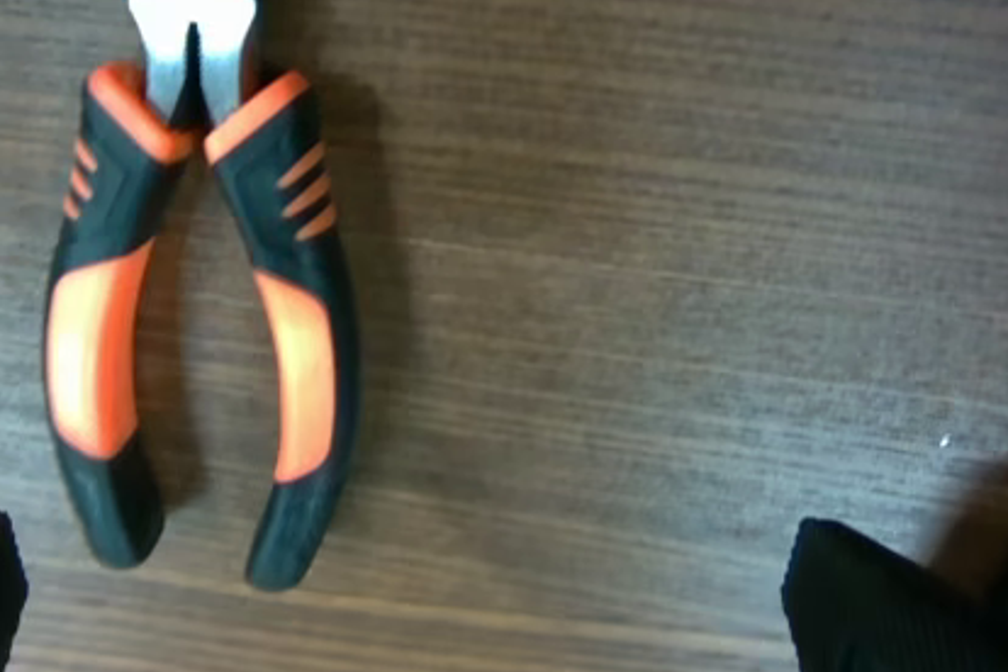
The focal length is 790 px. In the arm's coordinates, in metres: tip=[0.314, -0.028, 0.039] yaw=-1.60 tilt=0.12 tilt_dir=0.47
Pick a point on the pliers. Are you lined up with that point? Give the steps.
Pliers: at (205, 91)
Going straight down, the gripper lands at: (418, 370)
Gap right in the picture ≈ -0.032 m
Gap up in the picture ≈ 0.051 m
Picture right, in the arm's axes = (cos(yaw), sin(yaw)) = (cos(-1.60), sin(-1.60)) = (-0.029, -1.000)
Picture up, in the arm's axes = (-sin(yaw), cos(yaw)) = (1.000, -0.029)
Move = gap right · picture right + gap up · picture up = -0.032 · (-0.029, -1.000) + 0.051 · (1.000, -0.029) = (0.052, 0.031) m
New position = tip + move = (0.314, -0.028) + (0.052, 0.031) = (0.366, 0.003) m
Distance to move = √(0.052² + 0.031²) = 0.061 m
Lined up (within 0.02 m)? 0.061 ≥ 0.02, so no
